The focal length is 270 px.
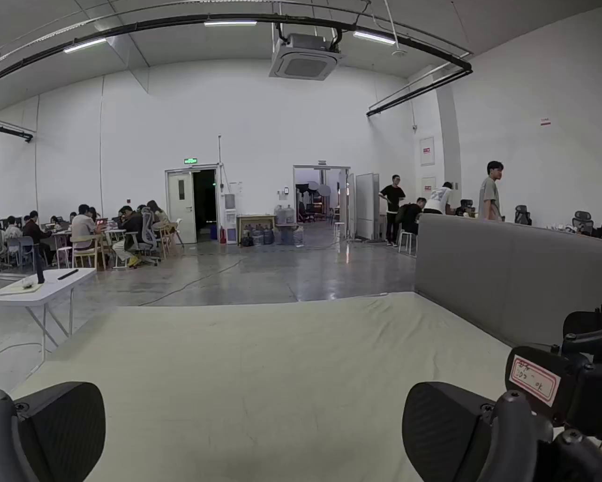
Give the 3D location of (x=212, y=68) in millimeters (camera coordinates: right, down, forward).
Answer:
(-2272, -4929, 6241)

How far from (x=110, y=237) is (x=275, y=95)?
5.691 metres

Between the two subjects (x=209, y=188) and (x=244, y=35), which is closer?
(x=244, y=35)

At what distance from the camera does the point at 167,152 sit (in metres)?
6.297

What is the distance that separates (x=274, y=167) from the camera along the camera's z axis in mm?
7157

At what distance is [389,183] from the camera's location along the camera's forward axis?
8.102m

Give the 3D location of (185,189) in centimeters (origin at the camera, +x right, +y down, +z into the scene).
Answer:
(-307.9, -142.8, 668.8)

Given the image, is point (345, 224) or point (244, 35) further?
point (345, 224)

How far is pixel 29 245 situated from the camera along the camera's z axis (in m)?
3.453

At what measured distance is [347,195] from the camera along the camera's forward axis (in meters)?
7.784

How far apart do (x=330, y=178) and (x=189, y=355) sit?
26.093 feet

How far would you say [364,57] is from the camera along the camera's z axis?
21.487 feet

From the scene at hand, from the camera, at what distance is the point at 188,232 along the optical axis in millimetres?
6874

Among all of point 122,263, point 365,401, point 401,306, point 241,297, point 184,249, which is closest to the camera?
point 365,401

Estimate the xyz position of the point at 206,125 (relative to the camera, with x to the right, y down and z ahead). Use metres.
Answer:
(-2.441, -3.184, 6.480)

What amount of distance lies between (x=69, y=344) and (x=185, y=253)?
498.4 cm

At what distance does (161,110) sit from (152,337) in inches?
281.77

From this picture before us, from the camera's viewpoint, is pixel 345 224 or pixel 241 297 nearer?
pixel 241 297

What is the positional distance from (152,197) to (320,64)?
5354 millimetres

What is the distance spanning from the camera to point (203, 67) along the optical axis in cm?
617.5

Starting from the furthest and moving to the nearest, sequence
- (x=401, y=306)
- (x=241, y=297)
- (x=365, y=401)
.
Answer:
(x=241, y=297)
(x=401, y=306)
(x=365, y=401)

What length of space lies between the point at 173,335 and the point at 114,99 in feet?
25.739

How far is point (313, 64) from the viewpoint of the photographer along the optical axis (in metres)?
3.731
